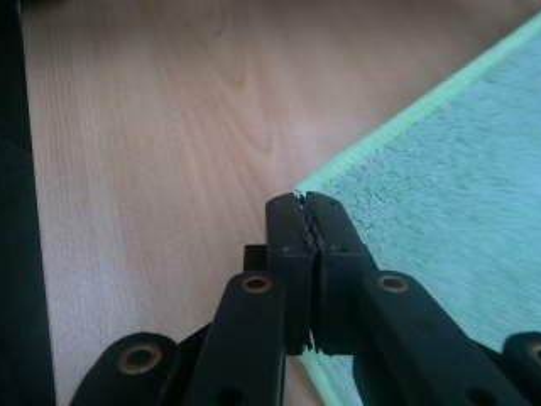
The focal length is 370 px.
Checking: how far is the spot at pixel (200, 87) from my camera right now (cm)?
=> Roughly 17.9 cm from the viewpoint.
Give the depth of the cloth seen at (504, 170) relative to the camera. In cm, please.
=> Roughly 15.8 cm.
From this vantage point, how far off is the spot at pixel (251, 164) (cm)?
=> 16.1 cm, roughly.
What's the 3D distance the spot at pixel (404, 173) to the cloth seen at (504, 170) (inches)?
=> About 1.8 in.
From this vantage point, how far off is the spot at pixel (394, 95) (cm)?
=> 17.5 cm, roughly.
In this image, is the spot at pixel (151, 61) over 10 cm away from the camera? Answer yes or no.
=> yes
